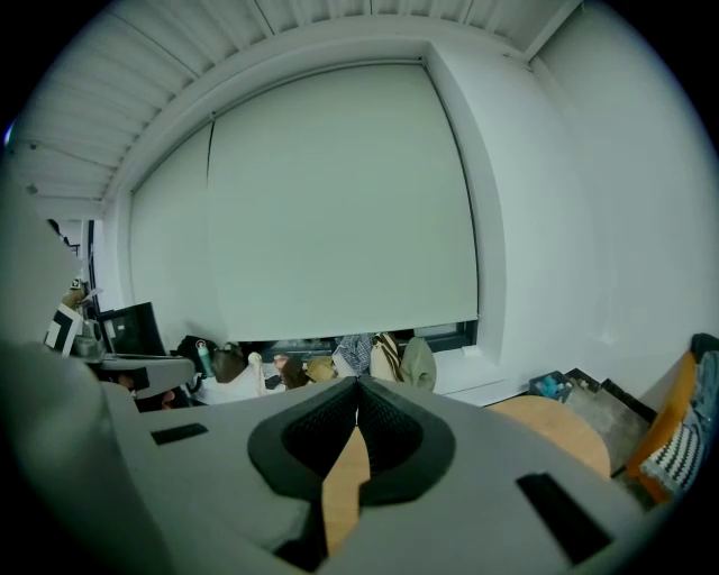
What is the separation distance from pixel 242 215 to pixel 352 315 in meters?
0.953

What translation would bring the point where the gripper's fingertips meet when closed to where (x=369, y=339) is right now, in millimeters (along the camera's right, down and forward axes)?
(63, 218, 783)

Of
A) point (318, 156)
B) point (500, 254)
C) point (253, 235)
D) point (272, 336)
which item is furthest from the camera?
point (272, 336)

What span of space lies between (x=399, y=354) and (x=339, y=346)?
35.1cm

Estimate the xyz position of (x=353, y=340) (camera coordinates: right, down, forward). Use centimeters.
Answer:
(-2.8, 27.3, 87.8)

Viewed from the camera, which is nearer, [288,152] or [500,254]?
[500,254]

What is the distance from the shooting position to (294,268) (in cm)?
94.7

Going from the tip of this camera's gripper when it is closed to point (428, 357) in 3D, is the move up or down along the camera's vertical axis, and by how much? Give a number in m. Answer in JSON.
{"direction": "down", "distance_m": 0.298}

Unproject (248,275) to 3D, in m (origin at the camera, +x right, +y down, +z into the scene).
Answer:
(-0.700, -0.087, 0.974)

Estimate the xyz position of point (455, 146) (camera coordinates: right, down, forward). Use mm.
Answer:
(600, -886, 782)

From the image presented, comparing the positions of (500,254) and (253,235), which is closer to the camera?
(500,254)

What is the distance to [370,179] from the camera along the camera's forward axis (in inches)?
33.48

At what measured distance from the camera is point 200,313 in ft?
3.470

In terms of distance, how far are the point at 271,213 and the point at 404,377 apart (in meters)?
1.185

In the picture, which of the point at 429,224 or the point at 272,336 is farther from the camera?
the point at 272,336

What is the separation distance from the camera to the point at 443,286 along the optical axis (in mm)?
911

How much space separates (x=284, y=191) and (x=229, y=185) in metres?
0.468

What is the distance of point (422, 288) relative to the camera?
919mm

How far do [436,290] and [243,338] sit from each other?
1313mm

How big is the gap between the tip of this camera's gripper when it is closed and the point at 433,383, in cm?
78.1

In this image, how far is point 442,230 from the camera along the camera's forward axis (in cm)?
86.8

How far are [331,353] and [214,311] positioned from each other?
3.092 ft

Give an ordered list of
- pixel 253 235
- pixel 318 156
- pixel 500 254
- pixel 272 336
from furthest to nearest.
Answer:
pixel 272 336
pixel 253 235
pixel 318 156
pixel 500 254

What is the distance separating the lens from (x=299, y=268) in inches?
37.23

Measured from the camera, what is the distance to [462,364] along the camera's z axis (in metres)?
0.879

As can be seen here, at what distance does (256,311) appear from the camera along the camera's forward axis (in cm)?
100.5

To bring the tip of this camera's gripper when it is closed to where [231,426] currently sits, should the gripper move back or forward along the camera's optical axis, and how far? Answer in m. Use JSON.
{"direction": "back", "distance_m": 0.060}
